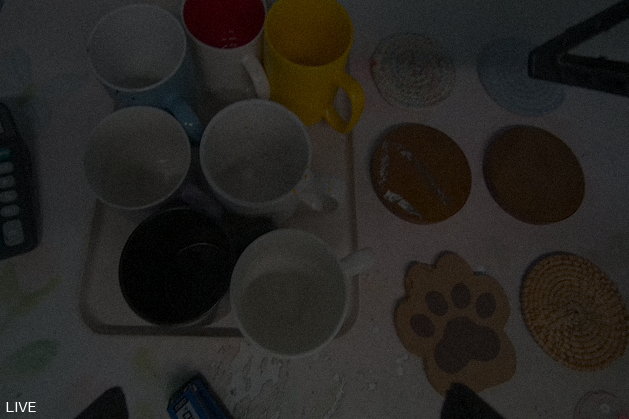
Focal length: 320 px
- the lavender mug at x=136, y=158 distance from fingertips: 29.3 centimetres
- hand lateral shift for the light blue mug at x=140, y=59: left 14.1 centimetres
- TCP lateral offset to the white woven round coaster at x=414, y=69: right 16.9 centimetres
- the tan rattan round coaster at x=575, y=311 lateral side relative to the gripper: right
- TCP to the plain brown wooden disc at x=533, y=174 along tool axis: 28.0 centimetres
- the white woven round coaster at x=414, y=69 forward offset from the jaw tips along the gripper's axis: 37.3 centimetres
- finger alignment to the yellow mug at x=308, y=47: right 3.1 centimetres, up 8.0 centimetres
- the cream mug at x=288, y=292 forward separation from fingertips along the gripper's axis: 18.6 centimetres
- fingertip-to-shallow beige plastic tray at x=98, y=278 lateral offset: left 18.1 centimetres
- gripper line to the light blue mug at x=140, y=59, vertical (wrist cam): up 7.0 centimetres
